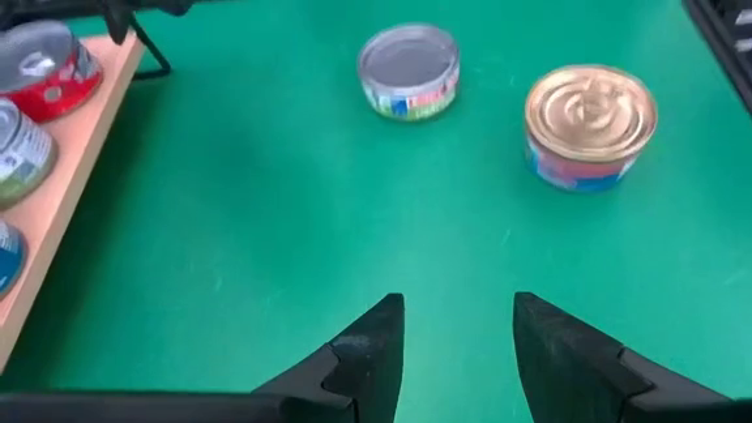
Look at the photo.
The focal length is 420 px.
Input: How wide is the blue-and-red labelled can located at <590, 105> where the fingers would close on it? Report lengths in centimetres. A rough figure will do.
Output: ~8 centimetres.
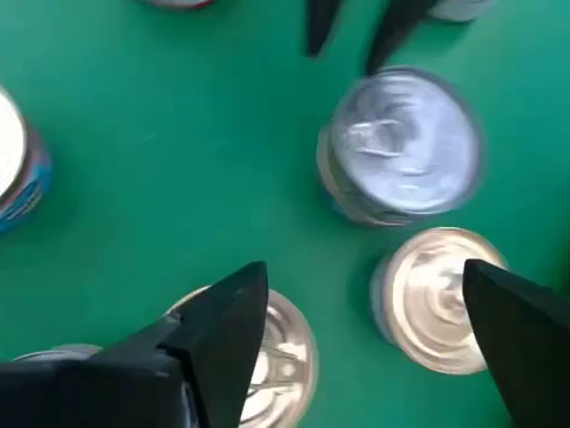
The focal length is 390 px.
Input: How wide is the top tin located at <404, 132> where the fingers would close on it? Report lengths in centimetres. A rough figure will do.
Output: ~8 centimetres.
